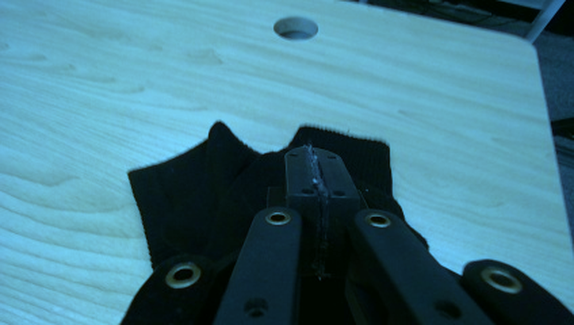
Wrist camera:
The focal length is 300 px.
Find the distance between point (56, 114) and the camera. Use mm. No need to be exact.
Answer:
Point (56, 114) is at a depth of 243 mm.
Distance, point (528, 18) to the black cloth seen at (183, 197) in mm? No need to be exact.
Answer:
The distance of point (528, 18) from the black cloth seen at (183, 197) is about 1877 mm.
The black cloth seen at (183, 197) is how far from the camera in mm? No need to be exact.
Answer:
In this image, the depth of the black cloth seen at (183, 197) is roughly 196 mm.
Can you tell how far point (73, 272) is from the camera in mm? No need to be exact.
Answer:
Point (73, 272) has a depth from the camera of 169 mm.
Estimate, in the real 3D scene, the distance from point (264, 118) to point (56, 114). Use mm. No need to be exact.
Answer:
A string stretched from point (264, 118) to point (56, 114) would measure 174 mm.
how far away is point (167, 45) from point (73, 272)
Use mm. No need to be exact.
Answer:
Taking depth into account, point (73, 272) and point (167, 45) are 230 mm apart.
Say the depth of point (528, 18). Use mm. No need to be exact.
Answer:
In this image, the depth of point (528, 18) is roughly 1411 mm.
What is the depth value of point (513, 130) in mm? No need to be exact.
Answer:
The camera sees point (513, 130) at a depth of 241 mm.
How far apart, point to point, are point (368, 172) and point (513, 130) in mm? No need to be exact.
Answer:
The real-world distance between point (368, 172) and point (513, 130) is approximately 136 mm.
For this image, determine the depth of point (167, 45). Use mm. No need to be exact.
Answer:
In this image, the depth of point (167, 45) is roughly 305 mm.
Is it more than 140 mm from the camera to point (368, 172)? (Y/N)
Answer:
Y
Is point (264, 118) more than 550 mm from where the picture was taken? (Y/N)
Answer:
N
